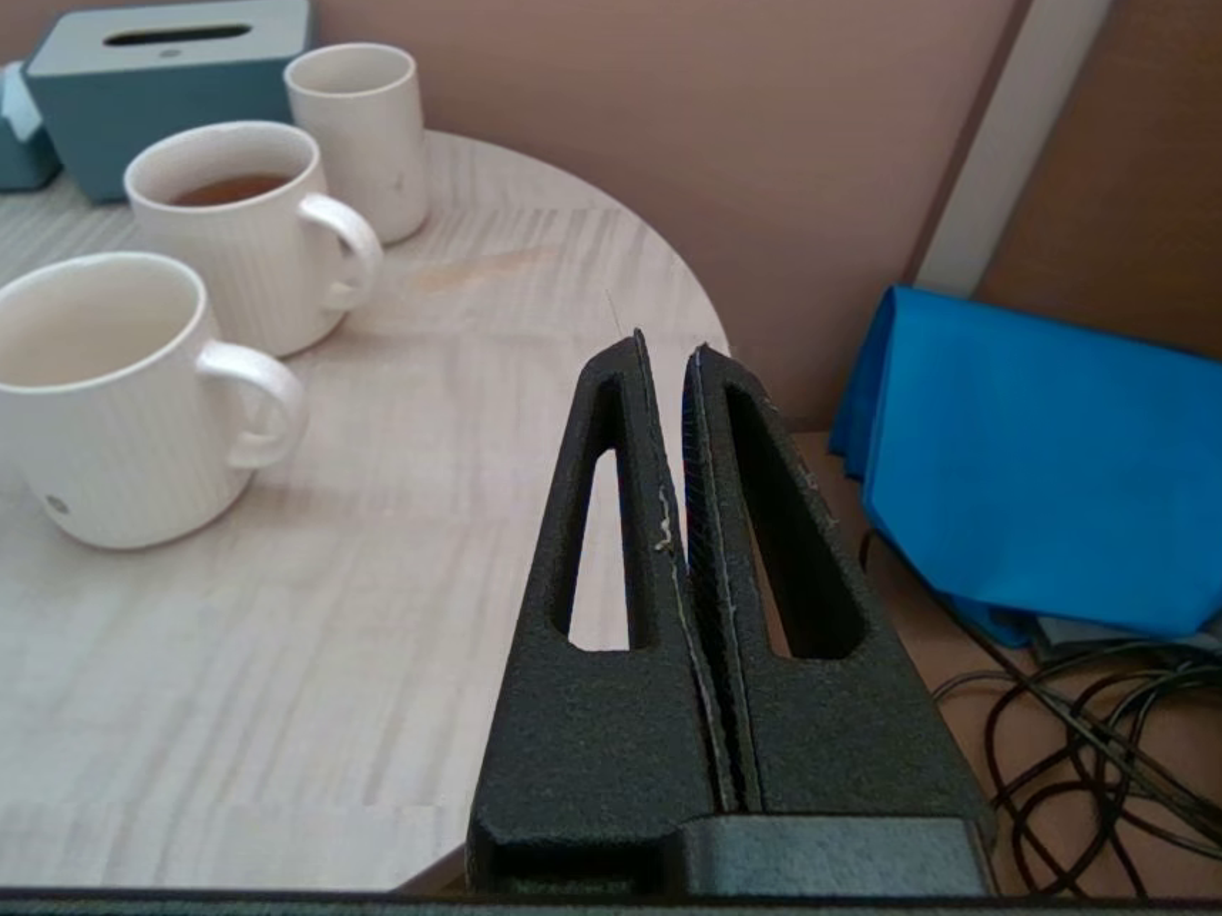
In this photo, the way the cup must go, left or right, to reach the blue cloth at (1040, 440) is right.
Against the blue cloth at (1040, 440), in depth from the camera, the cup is closer.
